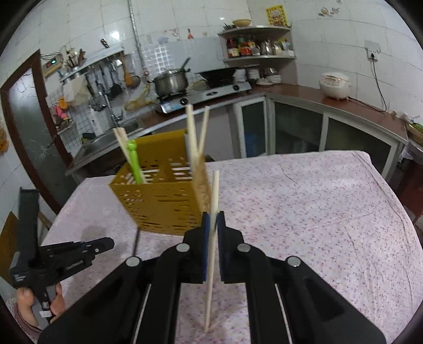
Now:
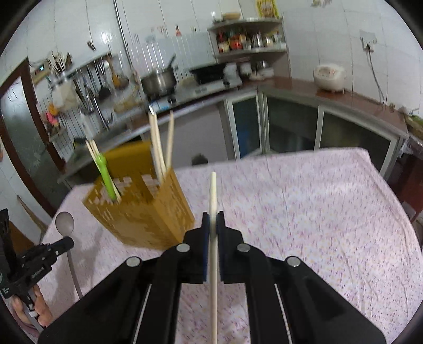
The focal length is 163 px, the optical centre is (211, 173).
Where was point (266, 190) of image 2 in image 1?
[280, 182]
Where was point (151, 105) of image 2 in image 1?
[162, 105]
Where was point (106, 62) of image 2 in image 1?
[118, 60]
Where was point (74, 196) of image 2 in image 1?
[86, 187]
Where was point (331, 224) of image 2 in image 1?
[337, 212]
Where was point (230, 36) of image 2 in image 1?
[240, 42]
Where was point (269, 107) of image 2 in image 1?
[276, 112]
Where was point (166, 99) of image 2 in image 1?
[178, 99]
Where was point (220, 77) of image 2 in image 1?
[230, 81]
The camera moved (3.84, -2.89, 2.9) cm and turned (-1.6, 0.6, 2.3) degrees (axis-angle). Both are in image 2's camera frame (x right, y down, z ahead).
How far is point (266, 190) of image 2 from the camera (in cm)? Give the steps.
In image 1: (280, 182)
Lens distortion: too large to triangulate
Depth by eye ~ 31.5 cm
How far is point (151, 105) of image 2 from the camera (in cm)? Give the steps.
In image 1: (162, 105)
Lens distortion: too large to triangulate
Depth by eye ~ 86.8 cm
